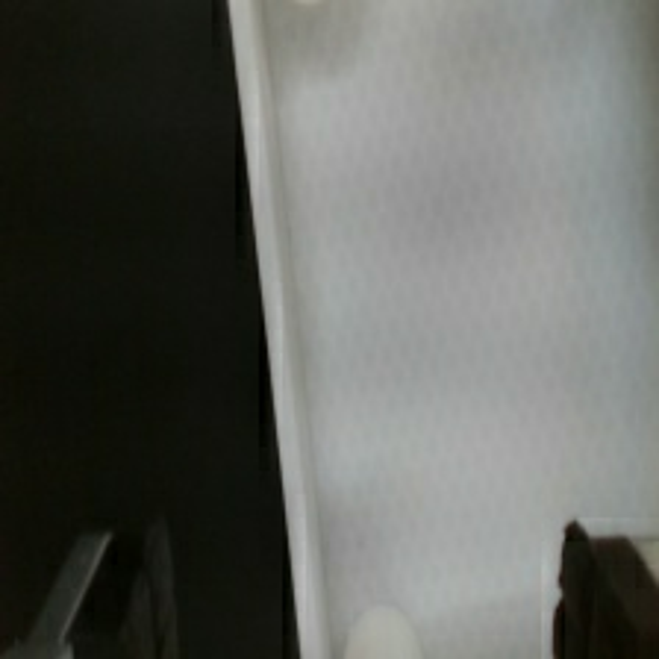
Depth estimate for the surface at (51, 228), please.
=> 18.4 centimeters.
depth from camera for the surface at (386, 407)
=> 17.5 centimeters.
camera to the surface at (4, 48) distance pls
=> 18.0 centimeters.
